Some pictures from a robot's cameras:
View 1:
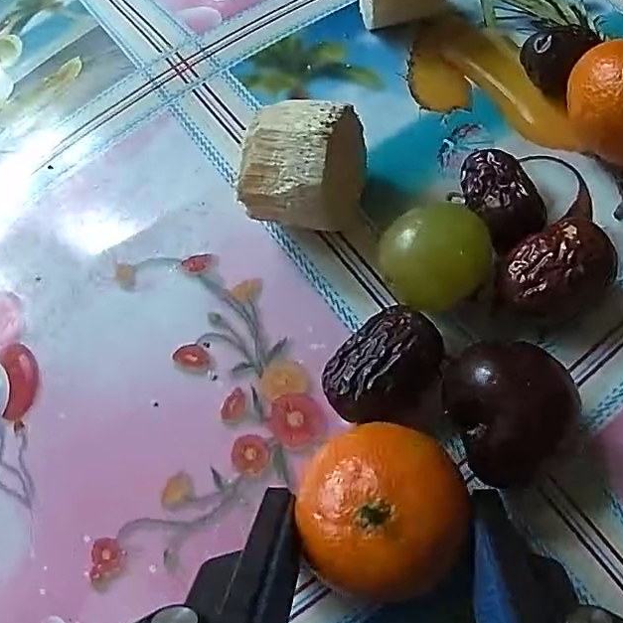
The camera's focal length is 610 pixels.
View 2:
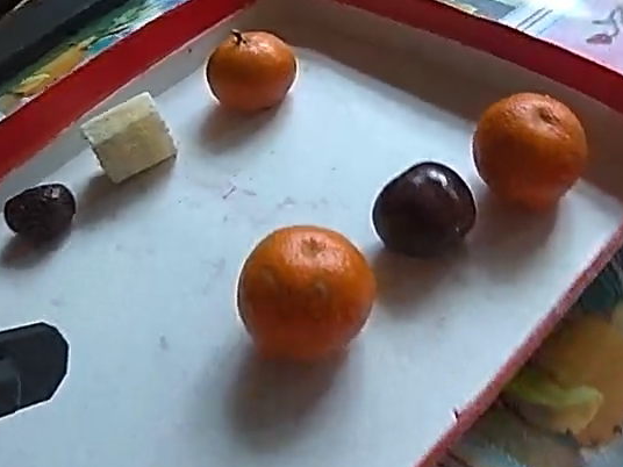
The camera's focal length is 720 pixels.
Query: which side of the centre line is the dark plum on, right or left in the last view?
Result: Right
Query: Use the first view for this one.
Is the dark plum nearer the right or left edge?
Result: Right
